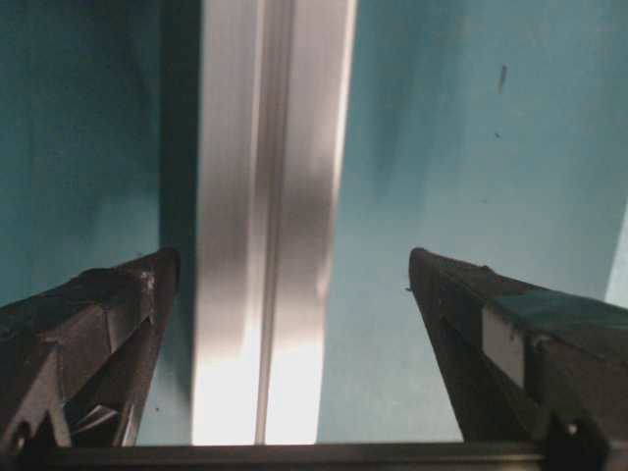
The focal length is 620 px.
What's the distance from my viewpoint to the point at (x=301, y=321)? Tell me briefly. Depth: 13 centimeters.
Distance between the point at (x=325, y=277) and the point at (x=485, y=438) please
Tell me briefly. ~4 centimeters
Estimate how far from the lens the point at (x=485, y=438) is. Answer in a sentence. The depth is 12 centimeters.
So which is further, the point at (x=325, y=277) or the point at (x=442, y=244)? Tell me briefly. Probably the point at (x=442, y=244).
